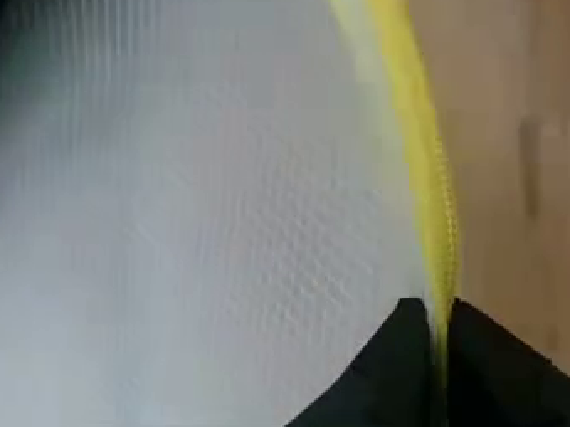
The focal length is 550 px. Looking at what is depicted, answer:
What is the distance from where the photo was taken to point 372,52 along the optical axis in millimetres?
154

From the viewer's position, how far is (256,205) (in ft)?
0.546

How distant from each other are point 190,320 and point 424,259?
0.248 feet

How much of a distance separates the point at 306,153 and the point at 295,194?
12 millimetres

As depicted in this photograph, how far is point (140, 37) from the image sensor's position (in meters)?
0.178

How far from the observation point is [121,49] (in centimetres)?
18.1

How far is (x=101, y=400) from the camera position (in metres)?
0.188

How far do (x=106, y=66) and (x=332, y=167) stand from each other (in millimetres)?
79

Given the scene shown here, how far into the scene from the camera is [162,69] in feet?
0.578

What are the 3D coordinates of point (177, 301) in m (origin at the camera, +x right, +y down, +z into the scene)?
(-0.033, 0.028, 0.178)

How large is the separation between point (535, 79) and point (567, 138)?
0.060 ft

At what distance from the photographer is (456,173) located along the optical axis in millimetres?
146

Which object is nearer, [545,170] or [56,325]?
[545,170]

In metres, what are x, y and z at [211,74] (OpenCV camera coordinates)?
(-0.021, -0.041, 0.170)

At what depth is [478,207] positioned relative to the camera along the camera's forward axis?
14.4 cm

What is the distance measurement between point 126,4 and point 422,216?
0.112 metres

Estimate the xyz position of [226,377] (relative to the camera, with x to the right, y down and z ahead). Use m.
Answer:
(-0.017, 0.051, 0.173)

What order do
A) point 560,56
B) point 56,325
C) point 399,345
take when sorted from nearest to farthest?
1. point 399,345
2. point 560,56
3. point 56,325

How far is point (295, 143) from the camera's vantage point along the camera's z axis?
0.530 feet

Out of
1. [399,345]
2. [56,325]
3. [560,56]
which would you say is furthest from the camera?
[56,325]

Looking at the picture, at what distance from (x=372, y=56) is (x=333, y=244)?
5.5 cm

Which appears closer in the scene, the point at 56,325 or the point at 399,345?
the point at 399,345
